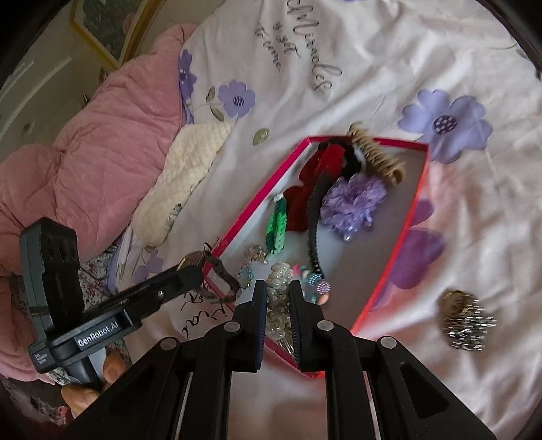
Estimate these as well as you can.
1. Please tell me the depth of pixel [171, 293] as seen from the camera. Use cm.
13.7 centimeters, roughly.
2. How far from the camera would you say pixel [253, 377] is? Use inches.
6.2 inches, roughly.
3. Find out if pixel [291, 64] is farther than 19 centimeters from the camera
Yes.
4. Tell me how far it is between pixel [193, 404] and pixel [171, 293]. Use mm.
About 110 millimeters.
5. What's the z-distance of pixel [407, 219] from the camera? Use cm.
Roughly 16.3 centimeters from the viewpoint.
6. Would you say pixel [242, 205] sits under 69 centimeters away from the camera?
Yes.
